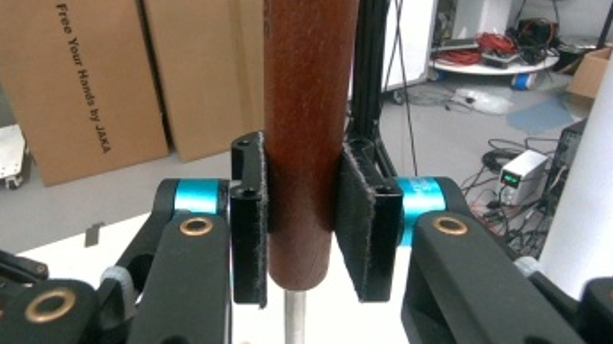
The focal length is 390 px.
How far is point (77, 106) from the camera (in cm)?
176.5
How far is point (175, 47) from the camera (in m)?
1.737
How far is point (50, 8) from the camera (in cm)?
155.3
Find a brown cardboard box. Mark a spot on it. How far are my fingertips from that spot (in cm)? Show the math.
Where the fingertips would meet: at (289, 171), depth ≈ 11.2 cm
Brown cardboard box: at (57, 20), depth ≈ 158.2 cm
Forward = object depth - fingertip depth = 158.2 - 11.2 = 147.0 cm
Right of the fingertips ≈ -83.4 cm
Down from the fingertips ≈ -53.4 cm
Total distance = √(forward² + right² + down²) = √(147.0² + (-83.4)² + (-53.4)²) = 177.2 cm
